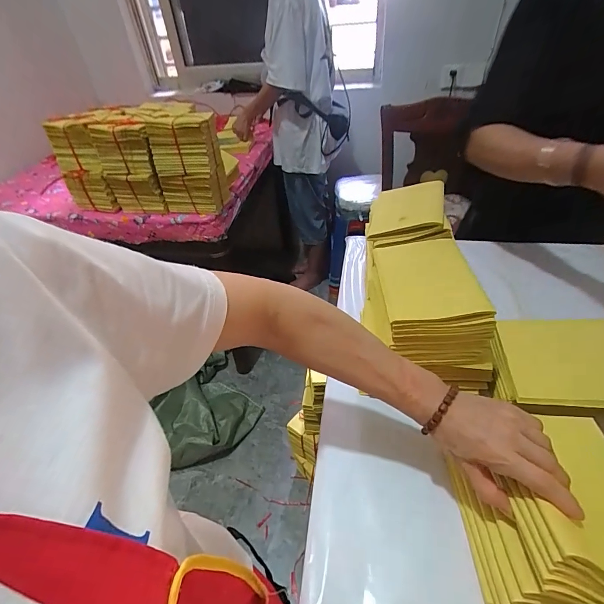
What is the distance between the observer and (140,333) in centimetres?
22.0

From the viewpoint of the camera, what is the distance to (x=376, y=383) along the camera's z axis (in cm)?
35.0

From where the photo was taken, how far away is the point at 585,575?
0.874 ft

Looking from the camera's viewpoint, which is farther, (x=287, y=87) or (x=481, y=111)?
(x=287, y=87)

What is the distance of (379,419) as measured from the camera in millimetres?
474

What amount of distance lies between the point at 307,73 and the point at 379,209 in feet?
2.706

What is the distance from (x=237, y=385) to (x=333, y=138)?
1.155m

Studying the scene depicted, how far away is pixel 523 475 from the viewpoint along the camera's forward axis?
11.55 inches

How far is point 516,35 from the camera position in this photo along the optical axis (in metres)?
0.787

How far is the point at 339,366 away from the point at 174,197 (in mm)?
958

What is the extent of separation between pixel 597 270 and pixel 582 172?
11.85 inches

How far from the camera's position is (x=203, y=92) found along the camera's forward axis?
1.833m

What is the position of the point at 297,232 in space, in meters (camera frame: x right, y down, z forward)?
(-0.027, -0.375, 1.914)

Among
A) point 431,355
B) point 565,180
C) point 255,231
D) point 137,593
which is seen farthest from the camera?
point 255,231

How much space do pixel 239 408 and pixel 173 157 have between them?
3.187ft

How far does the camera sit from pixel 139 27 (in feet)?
5.944

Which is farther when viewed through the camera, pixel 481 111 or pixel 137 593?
pixel 481 111

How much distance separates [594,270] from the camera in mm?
716

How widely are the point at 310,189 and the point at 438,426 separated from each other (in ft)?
4.656

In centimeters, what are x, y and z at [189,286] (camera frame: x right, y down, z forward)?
(-8.3, -1.1, 26.2)

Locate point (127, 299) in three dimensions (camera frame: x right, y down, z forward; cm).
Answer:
(-10.6, -0.2, 21.7)

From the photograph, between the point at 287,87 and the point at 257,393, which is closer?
the point at 287,87

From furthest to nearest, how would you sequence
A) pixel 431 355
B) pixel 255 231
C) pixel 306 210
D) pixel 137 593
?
pixel 255 231, pixel 306 210, pixel 431 355, pixel 137 593
